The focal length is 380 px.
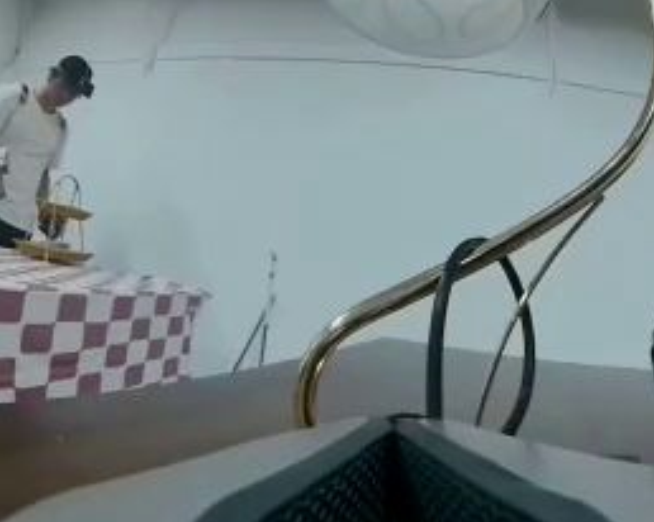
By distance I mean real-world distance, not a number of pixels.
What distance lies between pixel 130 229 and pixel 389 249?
5.097 feet

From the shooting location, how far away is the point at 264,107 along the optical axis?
2123 mm

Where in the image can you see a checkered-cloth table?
[34, 333]

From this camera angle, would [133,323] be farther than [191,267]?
No

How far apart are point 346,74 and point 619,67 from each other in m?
1.657

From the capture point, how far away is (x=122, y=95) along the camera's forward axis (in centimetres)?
237.8

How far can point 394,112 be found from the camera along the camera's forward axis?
195.0 centimetres

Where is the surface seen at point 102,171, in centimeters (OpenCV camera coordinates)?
(-148.0, -55.2, 235.5)

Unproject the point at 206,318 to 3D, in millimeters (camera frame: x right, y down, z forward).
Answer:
(-660, 315, 2109)

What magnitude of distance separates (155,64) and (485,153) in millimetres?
2202

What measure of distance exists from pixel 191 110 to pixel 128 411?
2.300m

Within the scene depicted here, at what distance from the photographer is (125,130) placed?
2.341 metres

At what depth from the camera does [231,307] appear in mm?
2080

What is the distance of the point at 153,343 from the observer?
44.63 inches

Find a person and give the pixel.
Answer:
(8, 143)

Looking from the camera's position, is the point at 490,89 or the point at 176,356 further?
the point at 490,89

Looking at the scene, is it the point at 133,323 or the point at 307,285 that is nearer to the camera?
the point at 133,323

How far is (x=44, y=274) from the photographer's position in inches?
36.34

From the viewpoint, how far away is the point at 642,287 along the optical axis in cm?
158.6
